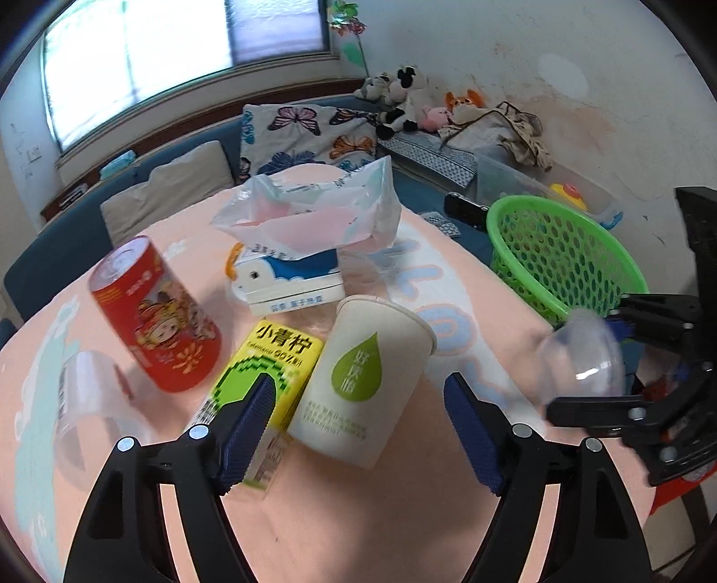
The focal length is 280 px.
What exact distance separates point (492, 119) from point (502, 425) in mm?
1064

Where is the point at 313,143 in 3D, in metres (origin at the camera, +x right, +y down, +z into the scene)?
(-0.176, -0.647, 0.958)

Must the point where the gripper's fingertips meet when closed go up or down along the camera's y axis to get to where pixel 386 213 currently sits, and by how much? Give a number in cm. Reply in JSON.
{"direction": "up", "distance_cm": 9.3}

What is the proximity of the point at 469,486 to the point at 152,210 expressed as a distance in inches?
46.56

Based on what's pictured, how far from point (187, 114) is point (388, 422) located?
1932 mm

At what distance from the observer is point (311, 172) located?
45.1 cm

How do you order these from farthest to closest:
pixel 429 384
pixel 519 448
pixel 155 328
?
1. pixel 429 384
2. pixel 155 328
3. pixel 519 448

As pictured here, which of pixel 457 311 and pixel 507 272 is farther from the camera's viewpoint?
pixel 507 272

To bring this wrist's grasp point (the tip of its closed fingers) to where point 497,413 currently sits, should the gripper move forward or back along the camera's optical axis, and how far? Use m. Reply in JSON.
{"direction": "back", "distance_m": 0.048}

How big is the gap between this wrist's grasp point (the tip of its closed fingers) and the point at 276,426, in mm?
55

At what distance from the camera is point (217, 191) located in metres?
0.923

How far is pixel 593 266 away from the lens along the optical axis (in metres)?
0.333

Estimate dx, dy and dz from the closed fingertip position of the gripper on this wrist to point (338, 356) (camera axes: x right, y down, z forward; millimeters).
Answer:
(-9, -9, 8)

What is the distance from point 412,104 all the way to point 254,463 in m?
1.303

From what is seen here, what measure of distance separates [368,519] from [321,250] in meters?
0.163

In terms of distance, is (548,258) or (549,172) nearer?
(548,258)

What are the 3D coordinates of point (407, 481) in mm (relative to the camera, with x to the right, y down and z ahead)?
(31, 111, 146)

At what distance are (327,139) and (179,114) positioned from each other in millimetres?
1108

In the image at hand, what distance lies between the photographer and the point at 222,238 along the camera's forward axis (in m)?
0.334

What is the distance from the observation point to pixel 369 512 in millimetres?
134

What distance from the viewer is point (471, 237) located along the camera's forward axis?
78.3 centimetres

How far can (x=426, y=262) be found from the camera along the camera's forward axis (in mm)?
277

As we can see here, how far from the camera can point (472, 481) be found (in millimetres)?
140

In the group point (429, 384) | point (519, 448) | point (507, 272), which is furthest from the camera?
point (507, 272)

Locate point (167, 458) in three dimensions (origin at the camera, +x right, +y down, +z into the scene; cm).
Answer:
(-5.8, 4.7, 6.0)

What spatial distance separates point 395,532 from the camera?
0.124m

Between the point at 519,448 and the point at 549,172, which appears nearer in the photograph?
the point at 519,448
